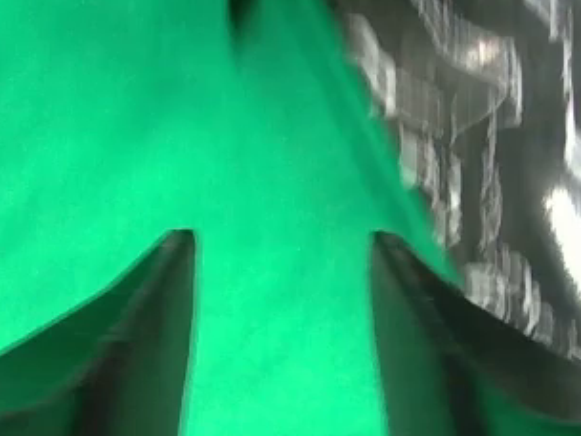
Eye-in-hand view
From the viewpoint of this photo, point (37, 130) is 18.4 centimeters away.
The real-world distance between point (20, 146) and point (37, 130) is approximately 0.7 centimeters.
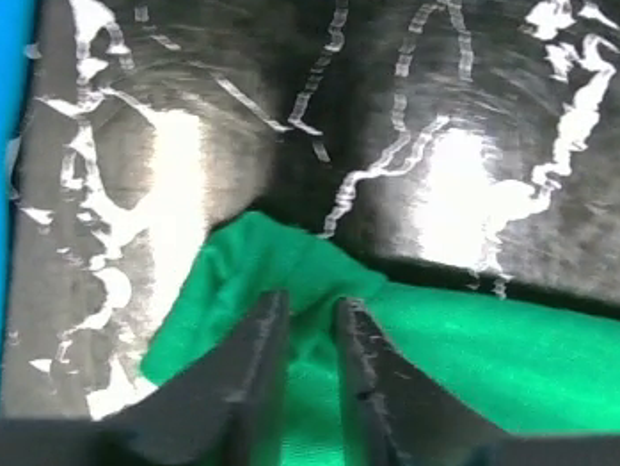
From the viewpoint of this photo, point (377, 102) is 14.7 centimeters away.
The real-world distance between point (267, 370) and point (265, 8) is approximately 7.7 centimeters.
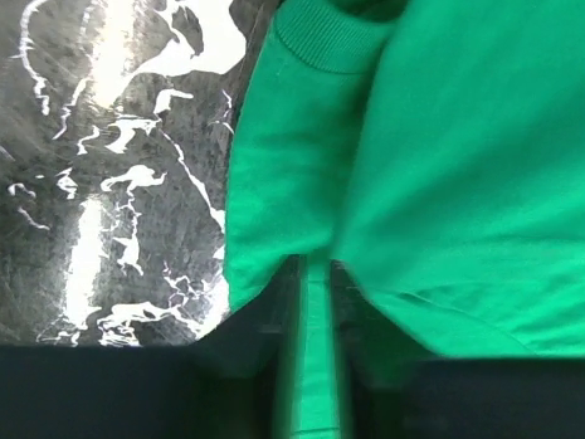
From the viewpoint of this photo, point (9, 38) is 14.5 centimeters away.
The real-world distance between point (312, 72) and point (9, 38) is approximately 8.9 centimeters.
